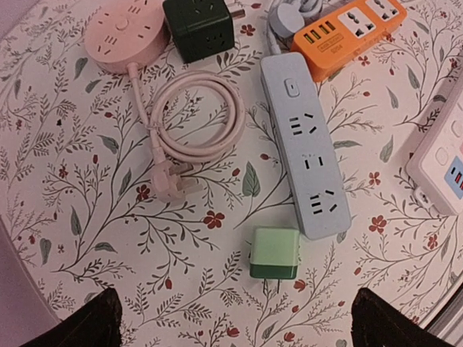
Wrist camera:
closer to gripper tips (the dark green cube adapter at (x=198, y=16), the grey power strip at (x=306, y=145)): grey power strip
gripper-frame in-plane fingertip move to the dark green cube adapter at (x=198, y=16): left by 1.4 inches, up by 4.8 inches
